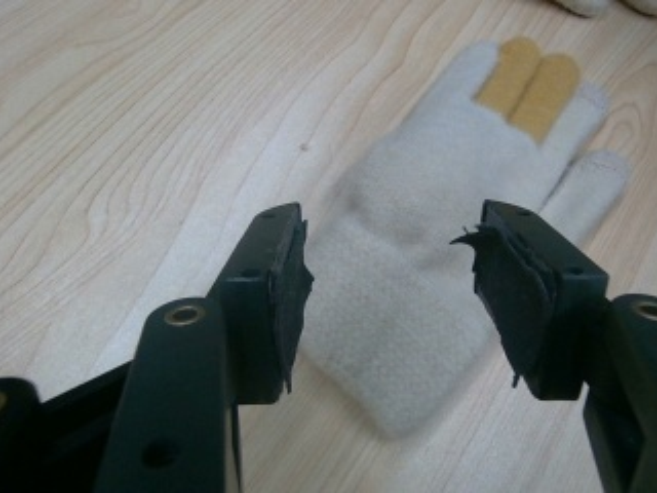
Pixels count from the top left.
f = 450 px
<question>Is the surface at column 522, row 350 farther from the camera than the surface at column 528, row 56? Return a boolean.</question>
<answer>False</answer>
<question>How far is it from the surface at column 528, row 56 over to the surface at column 522, row 350, in cm? Tell me briefly.</question>
<answer>Close to 18.4 cm.</answer>
<question>From the camera's point of view, which is nearer: the surface at column 85, row 335 or the surface at column 157, row 136? Answer in a sentence.</question>
<answer>The surface at column 85, row 335 is nearer.</answer>
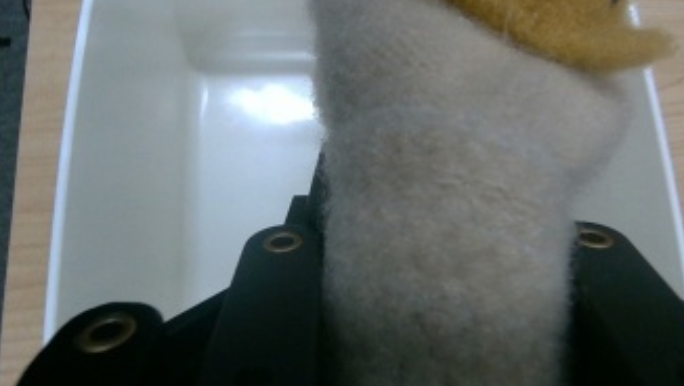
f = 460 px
<question>Is the surface at column 519, row 177 farther from the camera than the surface at column 135, row 135? Return a boolean.</question>
<answer>False</answer>
<question>How far is it from the surface at column 32, row 43 over to the surface at column 519, row 177, in cm? Tell me briefly.</question>
<answer>Close to 27.3 cm.</answer>
<question>From the camera's point of view, which is nearer: the surface at column 523, row 210 or the surface at column 32, row 43? Answer in a sentence.</question>
<answer>The surface at column 523, row 210 is nearer.</answer>
